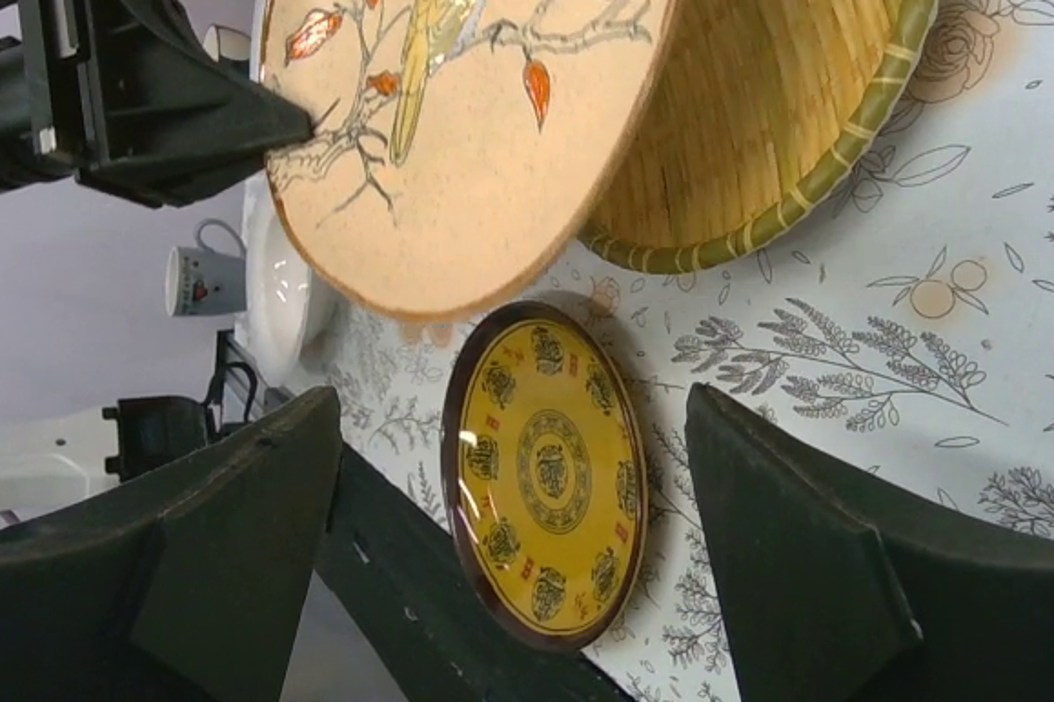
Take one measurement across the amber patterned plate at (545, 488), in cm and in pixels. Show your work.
Actual span ≈ 14.6 cm
Opposite edges: (544, 306), (544, 648)
Apparent span = 648 - 306 = 342 px
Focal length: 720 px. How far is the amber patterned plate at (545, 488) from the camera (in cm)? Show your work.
Distance = focal length · actual span / apparent span = 720 · 14.6 / 342 = 30.7 cm
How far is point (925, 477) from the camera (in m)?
0.193
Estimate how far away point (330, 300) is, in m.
0.551
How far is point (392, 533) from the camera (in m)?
0.472
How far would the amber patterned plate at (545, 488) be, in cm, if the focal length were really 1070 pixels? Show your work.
Distance = focal length · actual span / apparent span = 1070 · 14.6 / 342 = 45.7 cm
